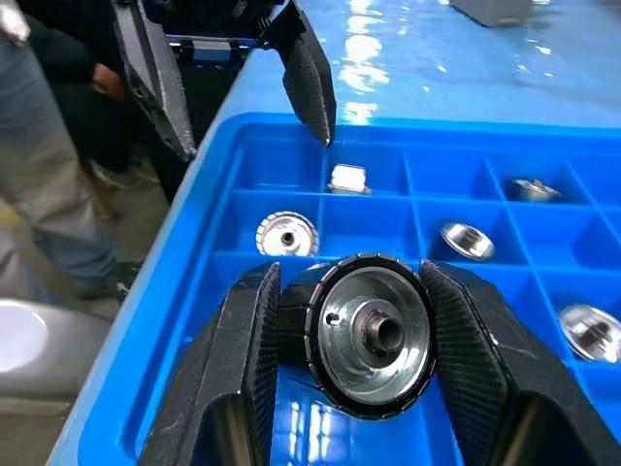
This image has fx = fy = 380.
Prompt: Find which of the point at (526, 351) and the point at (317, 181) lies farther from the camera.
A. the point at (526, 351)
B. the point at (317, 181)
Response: B.

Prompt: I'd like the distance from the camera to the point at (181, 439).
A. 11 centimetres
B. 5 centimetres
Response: B.

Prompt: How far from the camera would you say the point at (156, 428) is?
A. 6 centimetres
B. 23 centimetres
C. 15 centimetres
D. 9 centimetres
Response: A.

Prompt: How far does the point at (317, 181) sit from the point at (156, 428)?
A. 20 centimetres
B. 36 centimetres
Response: A.

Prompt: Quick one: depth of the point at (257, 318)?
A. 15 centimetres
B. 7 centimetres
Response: B.

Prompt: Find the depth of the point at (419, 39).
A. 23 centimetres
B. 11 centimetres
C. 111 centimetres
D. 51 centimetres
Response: D.

